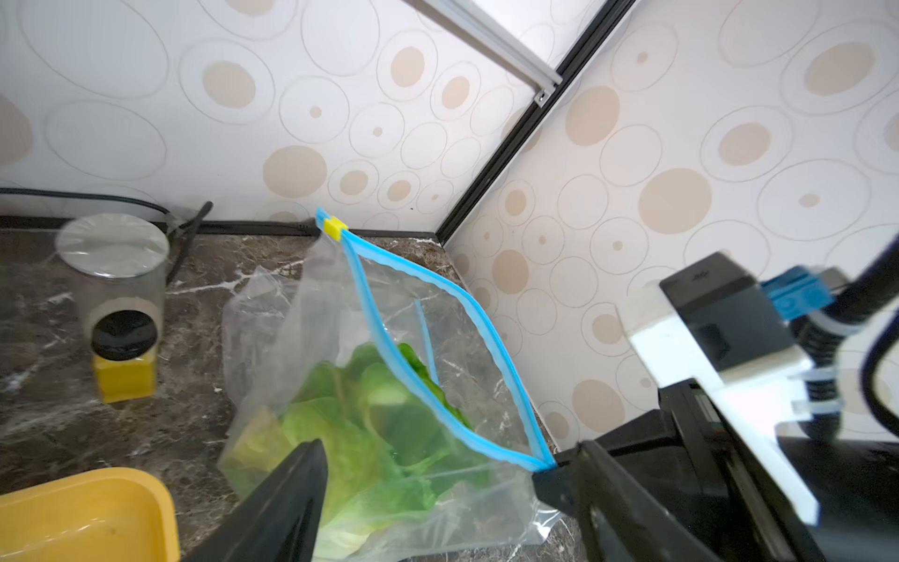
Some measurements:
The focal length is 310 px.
Q1. how much to nudge the hand left or right for the small jar near (114, 248)
Round it.
A1. 29 centimeters to the left

Q2. Depth reading at the small jar near (114, 248)? Round it.
A2. 27 centimeters

